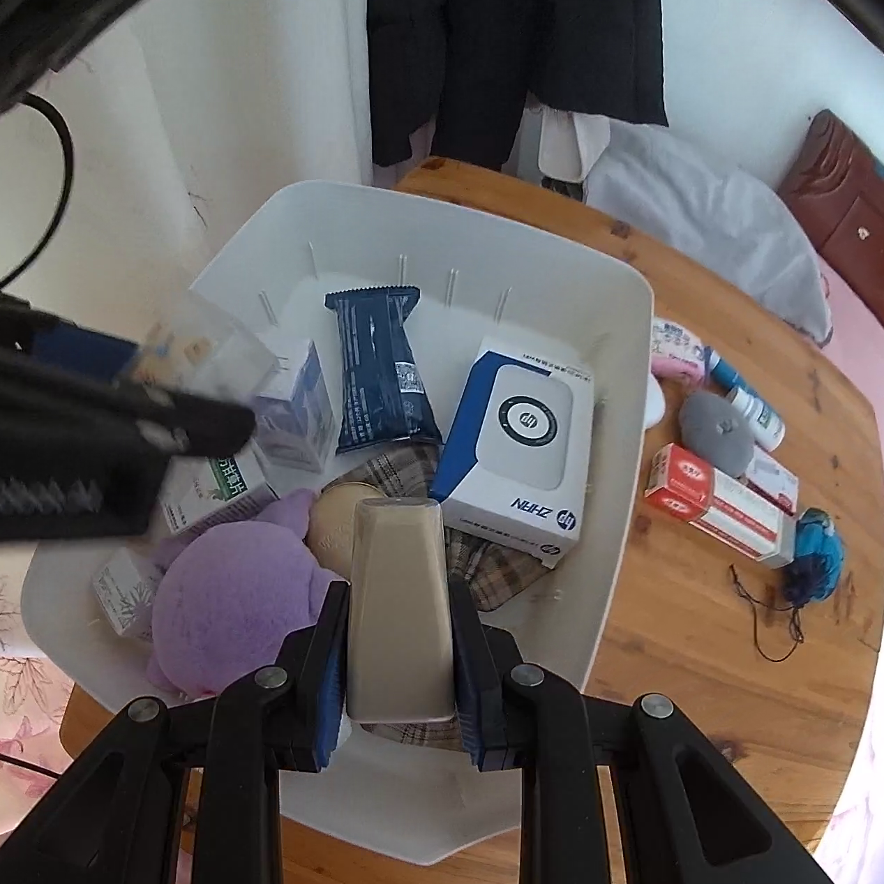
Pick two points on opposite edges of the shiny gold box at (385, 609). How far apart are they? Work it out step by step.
Actual span ≈ 2.3 cm
Edge pixels: (349, 610), (449, 608)
Span in the image = √((449 − 349)² + (610 − 608)²) = 100 px
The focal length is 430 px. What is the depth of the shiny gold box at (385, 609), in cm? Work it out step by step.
Distance = focal length × actual span ÷ span in the image = 430 × 2.3 ÷ 100 = 9.9 cm
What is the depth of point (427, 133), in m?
0.486
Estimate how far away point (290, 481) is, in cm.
24.1
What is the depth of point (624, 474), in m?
0.173
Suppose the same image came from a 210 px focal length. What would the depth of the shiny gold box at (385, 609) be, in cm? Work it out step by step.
Distance = focal length × actual span ÷ span in the image = 210 × 2.3 ÷ 100 = 4.8 cm
